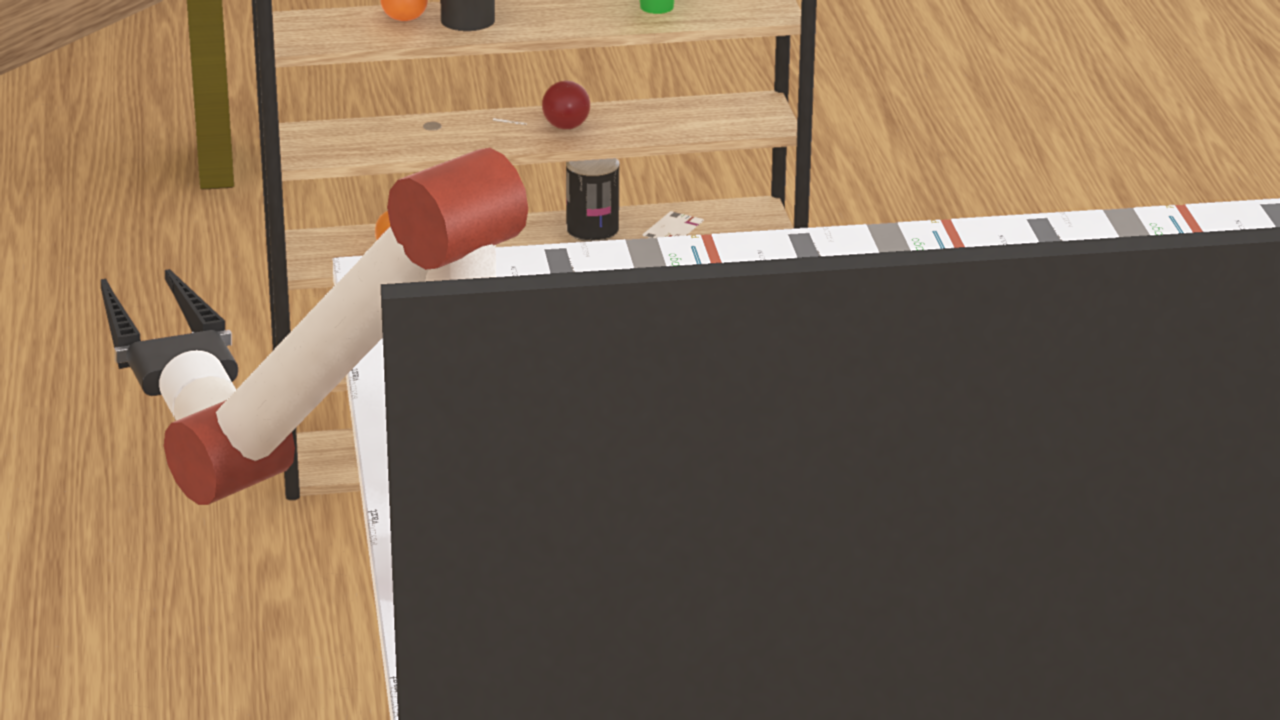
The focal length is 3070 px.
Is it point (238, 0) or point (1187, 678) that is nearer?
point (1187, 678)

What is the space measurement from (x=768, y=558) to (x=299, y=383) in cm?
58.3

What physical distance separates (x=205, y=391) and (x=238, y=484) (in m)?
0.095

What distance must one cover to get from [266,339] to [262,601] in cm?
72.3

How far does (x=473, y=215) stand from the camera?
2.359 m

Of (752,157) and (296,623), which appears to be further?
(752,157)

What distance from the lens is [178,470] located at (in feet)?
8.460

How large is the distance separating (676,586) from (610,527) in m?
0.067

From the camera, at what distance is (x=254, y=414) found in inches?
99.31

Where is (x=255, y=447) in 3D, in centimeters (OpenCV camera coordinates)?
(-31.8, 7.2, 254.4)

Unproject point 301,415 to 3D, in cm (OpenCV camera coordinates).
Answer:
(-27.8, 4.6, 252.4)

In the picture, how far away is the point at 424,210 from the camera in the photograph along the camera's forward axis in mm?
2357

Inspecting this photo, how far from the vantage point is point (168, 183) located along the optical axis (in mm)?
5215

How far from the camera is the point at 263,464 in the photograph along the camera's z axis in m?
2.567

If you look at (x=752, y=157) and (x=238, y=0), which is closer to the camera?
(x=752, y=157)

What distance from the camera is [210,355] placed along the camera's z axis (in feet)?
8.739

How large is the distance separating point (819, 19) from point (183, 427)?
3.446 metres

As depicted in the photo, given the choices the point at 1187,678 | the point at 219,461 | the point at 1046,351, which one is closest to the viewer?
the point at 1046,351

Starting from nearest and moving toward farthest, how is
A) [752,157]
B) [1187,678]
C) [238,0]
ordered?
[1187,678] < [752,157] < [238,0]

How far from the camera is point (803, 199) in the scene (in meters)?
4.242

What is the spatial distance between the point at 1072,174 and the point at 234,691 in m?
1.974

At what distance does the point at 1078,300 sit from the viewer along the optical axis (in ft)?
6.516

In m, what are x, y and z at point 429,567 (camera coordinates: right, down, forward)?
(-0.138, 0.136, 2.013)
